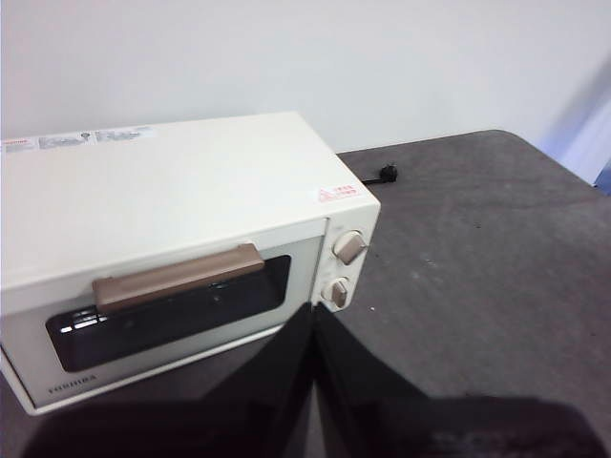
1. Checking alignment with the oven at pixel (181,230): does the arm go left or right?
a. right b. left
b.
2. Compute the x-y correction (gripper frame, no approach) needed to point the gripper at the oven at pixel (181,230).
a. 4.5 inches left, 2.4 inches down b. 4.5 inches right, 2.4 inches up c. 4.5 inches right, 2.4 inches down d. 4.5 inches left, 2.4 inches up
a.
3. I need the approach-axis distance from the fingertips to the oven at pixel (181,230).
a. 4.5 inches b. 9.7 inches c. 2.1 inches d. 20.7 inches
b.
